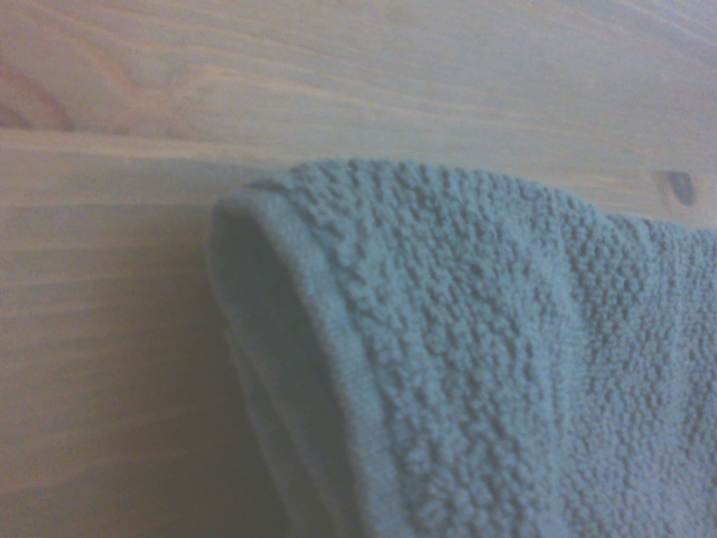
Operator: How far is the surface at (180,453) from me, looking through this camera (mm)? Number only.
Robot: 115
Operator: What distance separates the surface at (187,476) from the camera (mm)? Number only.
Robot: 116
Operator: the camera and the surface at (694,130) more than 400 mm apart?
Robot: no
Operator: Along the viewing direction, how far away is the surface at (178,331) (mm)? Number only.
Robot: 117
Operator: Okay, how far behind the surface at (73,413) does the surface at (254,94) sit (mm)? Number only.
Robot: 29
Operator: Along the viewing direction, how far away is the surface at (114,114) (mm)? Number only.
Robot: 113
